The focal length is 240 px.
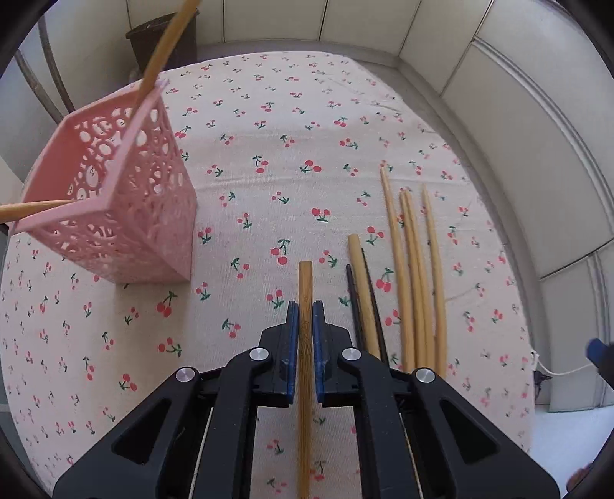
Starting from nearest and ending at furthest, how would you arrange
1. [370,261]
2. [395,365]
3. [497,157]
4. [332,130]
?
1. [395,365]
2. [370,261]
3. [332,130]
4. [497,157]

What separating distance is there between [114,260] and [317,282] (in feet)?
0.41

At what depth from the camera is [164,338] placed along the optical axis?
12.5 cm

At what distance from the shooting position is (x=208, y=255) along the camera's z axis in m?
0.15

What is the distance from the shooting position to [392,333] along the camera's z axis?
147mm

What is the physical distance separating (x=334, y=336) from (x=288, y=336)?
0.73 inches

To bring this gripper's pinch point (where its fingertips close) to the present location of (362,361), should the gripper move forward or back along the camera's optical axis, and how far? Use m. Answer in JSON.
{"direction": "back", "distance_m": 0.058}

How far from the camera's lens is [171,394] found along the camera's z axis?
5.4cm

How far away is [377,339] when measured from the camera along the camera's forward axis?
5.58 inches

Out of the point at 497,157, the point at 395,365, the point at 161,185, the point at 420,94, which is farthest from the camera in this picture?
the point at 420,94

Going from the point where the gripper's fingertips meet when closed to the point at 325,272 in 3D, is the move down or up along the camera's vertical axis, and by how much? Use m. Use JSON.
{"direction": "up", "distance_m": 0.020}

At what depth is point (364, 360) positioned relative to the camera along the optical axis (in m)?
0.07

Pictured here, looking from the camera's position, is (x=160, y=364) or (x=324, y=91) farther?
(x=324, y=91)

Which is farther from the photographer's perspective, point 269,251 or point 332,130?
point 332,130

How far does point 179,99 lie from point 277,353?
0.28 meters

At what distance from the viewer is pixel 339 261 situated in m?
0.16

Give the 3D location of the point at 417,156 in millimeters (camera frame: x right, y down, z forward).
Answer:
(118, -101, 219)

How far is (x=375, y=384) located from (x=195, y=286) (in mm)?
125

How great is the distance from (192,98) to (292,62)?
15.6 cm

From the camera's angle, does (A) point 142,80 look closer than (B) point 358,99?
Yes

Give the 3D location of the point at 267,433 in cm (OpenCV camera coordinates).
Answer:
(-2.4, 11.2, 11.2)

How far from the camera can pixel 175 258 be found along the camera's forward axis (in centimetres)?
12.1

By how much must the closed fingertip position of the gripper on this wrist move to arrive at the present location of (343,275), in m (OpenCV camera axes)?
(0.025, -0.018, 0.027)

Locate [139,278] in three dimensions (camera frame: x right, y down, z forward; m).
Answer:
(-0.108, 0.018, 0.125)

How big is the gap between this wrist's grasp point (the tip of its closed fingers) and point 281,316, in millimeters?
20

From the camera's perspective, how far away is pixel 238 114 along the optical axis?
19.7 centimetres

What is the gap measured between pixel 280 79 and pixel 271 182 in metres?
0.17
